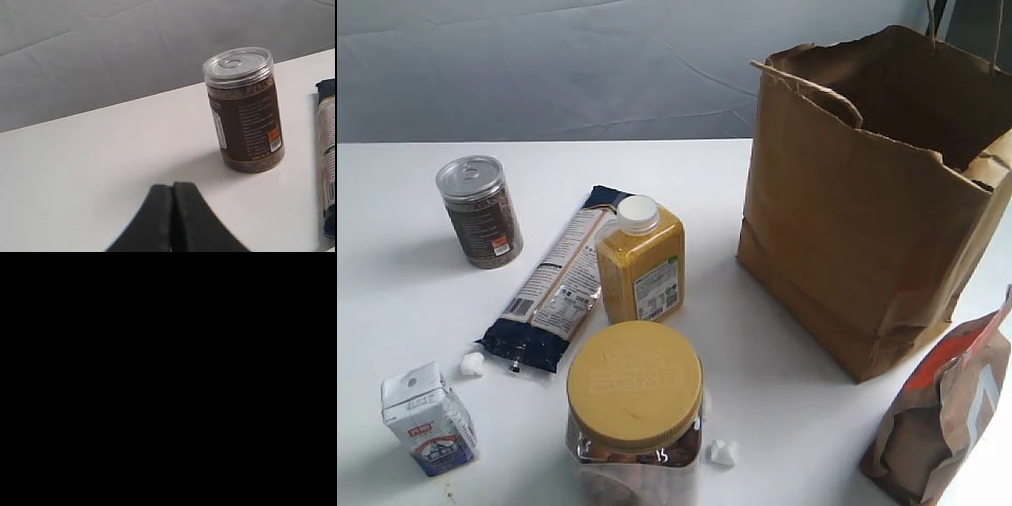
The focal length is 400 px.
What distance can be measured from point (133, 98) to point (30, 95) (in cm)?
22.0

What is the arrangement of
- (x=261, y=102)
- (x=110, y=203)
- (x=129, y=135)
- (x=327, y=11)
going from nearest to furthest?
(x=261, y=102) < (x=110, y=203) < (x=129, y=135) < (x=327, y=11)

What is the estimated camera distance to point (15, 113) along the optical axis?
2.879 ft

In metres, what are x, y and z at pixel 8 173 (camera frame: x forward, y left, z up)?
(0.567, 0.226, -0.068)

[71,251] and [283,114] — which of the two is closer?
[71,251]

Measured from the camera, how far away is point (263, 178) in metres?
0.414

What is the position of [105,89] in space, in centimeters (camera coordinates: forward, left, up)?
(85.8, 13.5, 7.9)

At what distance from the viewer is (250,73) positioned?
362 mm

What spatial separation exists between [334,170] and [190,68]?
521 millimetres

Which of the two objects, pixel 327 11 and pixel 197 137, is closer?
pixel 197 137

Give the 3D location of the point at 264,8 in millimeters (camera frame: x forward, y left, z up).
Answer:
(790, -193, 233)

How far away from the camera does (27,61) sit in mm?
817

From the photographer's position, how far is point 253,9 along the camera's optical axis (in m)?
0.787

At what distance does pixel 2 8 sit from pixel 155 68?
1.034 feet

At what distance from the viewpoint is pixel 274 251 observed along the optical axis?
1.107 feet

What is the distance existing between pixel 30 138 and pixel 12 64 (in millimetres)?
244

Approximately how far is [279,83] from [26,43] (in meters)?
0.507

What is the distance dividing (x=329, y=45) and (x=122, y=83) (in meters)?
0.449

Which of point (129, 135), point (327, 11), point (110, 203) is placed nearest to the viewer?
point (110, 203)

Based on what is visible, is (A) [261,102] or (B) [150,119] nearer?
(A) [261,102]

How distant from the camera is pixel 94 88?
856 mm

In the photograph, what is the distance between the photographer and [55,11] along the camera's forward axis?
2.506 feet

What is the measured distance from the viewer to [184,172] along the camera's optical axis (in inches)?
18.04
